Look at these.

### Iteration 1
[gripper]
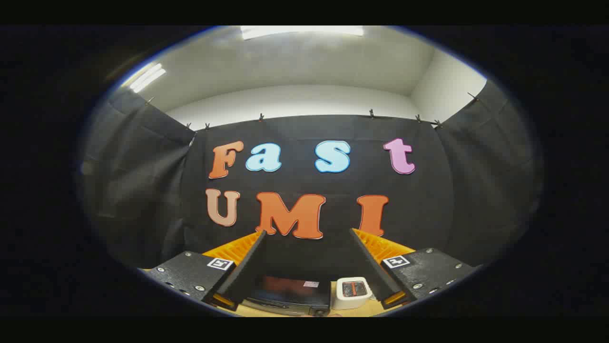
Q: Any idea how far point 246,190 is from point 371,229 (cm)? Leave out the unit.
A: 72.9
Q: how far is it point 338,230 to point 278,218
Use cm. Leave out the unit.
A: 32.1
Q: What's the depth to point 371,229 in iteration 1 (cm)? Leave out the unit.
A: 71.0

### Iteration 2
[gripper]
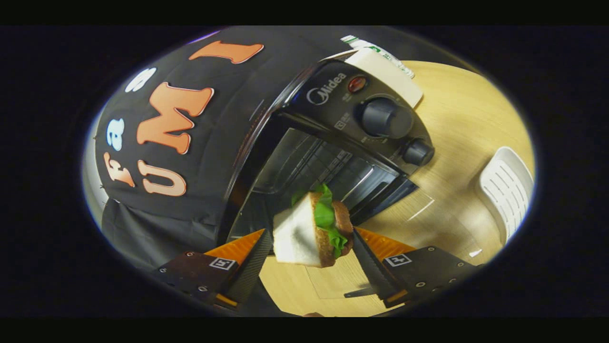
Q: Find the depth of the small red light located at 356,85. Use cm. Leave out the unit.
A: 7.7
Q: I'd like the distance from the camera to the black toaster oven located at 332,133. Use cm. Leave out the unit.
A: 9.8
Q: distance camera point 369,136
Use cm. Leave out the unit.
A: 10.6
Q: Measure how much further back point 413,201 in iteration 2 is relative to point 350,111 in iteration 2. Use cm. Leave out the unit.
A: 8.1
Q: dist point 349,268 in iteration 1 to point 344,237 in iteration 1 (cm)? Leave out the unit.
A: 21.4

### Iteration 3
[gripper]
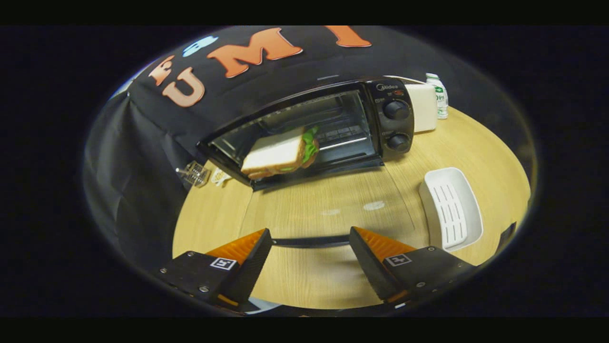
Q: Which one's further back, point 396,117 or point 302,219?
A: point 302,219

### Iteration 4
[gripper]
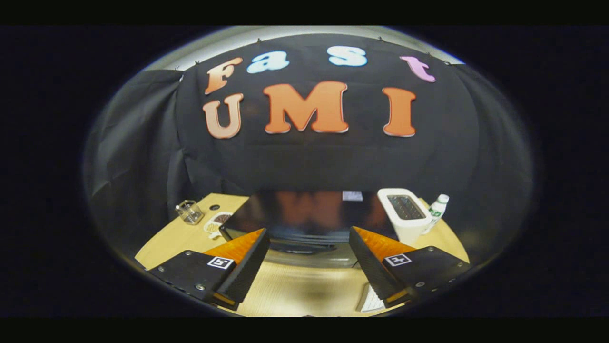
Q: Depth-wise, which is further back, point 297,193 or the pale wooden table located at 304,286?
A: point 297,193
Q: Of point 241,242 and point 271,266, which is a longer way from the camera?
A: point 271,266
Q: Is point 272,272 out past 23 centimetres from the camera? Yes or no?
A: Yes.
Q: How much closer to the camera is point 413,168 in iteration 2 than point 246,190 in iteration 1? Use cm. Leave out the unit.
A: 69.3
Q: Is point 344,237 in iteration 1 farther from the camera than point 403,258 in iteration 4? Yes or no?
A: Yes.
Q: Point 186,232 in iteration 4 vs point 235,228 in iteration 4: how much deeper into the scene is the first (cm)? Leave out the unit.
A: 19.2
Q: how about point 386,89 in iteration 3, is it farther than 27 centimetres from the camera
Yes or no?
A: No.
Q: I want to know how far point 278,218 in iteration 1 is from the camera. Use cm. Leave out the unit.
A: 77.8
